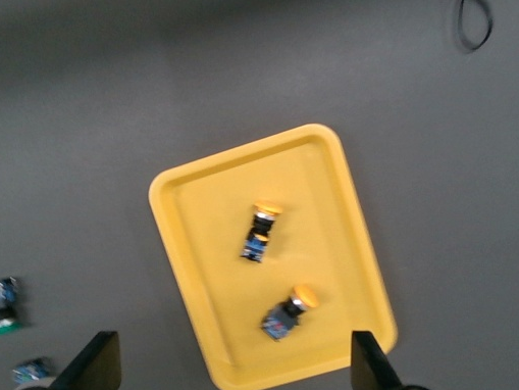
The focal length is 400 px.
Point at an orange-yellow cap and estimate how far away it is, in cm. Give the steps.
Location: (304, 293)
Opposite edges: (298, 286), (316, 306)
Size in the image = √((316 - 298)² + (306 - 286)²) = 27 px
Physical size ≈ 3.7 cm
Depth = focal length · physical size / size in the image = 400 · 3.7 / 27 = 54.8 cm
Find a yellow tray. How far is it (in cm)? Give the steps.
Location: (295, 168)
Opposite edges: (236, 147), (311, 375)
Size in the image = √((311 - 236)² + (375 - 147)²) = 240 px
Physical size ≈ 32.5 cm
Depth = focal length · physical size / size in the image = 400 · 32.5 / 240 = 54.2 cm
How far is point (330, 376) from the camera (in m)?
0.576
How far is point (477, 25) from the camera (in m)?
0.508
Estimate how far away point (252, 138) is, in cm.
54.4
